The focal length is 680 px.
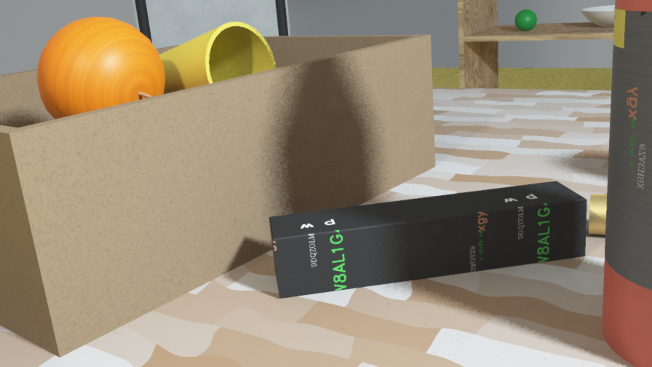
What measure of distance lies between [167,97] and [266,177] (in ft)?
0.321

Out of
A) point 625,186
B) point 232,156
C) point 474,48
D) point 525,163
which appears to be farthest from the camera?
point 474,48

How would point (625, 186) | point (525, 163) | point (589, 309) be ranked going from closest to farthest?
1. point (625, 186)
2. point (589, 309)
3. point (525, 163)

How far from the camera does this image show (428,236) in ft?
1.315

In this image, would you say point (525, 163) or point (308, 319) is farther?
point (525, 163)

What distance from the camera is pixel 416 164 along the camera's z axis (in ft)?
1.984

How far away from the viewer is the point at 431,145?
2.037ft

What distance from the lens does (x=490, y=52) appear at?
6.137 ft

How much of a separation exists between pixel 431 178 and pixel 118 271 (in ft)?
1.004

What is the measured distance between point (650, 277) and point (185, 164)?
254 millimetres

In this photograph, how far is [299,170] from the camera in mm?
484

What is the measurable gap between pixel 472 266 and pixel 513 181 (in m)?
0.181

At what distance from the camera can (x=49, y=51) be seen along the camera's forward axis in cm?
42.6

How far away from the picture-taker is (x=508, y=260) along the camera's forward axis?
1.354ft

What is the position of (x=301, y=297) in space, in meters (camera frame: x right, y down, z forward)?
(-0.014, 0.067, 0.399)

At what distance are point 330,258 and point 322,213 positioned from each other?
0.117 ft

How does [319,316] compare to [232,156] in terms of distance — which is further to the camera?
[232,156]

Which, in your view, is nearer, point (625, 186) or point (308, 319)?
point (625, 186)

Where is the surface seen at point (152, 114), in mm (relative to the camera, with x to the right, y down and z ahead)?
(-97, -38, 382)

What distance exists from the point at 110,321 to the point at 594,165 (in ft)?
1.389

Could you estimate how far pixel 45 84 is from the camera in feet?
1.398

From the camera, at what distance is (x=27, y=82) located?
1.904ft

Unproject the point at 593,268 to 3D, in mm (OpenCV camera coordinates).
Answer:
(158, 50, 404)
